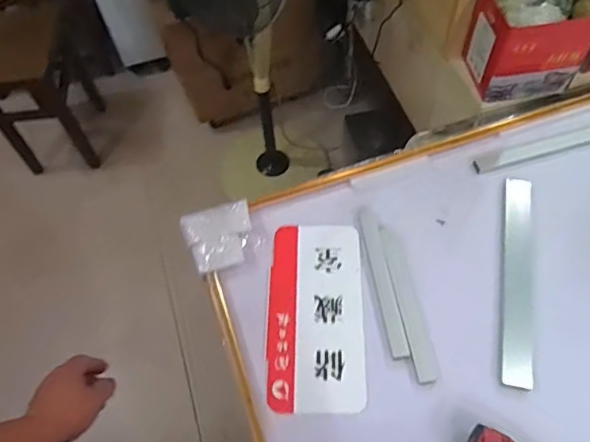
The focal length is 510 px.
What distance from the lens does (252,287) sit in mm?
815

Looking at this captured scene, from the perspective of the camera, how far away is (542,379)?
2.344 feet

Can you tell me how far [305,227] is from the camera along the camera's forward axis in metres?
0.87

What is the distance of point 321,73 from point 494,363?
4.847 ft

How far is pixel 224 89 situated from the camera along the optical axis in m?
1.92

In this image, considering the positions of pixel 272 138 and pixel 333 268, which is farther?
pixel 272 138

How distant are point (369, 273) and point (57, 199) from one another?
5.314ft

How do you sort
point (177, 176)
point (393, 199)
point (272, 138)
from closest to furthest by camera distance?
1. point (393, 199)
2. point (272, 138)
3. point (177, 176)

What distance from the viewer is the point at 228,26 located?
1.65 meters

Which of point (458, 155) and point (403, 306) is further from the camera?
point (458, 155)

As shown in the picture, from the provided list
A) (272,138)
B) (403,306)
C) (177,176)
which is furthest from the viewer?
(177,176)

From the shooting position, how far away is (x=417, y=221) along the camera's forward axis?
0.85 metres

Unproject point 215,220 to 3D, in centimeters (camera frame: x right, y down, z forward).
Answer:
(-13.1, -0.1, 84.9)

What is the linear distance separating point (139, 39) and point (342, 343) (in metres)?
1.83

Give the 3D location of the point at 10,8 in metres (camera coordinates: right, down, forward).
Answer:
(-1.067, -0.800, 1.952)

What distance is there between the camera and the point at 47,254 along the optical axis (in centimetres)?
195.4

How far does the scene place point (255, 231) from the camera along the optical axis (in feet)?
2.80

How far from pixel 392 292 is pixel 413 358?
0.347ft

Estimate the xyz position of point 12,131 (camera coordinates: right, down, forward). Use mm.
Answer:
(-1013, -320, 1864)

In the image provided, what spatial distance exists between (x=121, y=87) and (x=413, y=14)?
4.553ft

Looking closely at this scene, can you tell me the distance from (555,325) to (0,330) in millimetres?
1878

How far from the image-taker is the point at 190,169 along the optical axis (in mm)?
2024
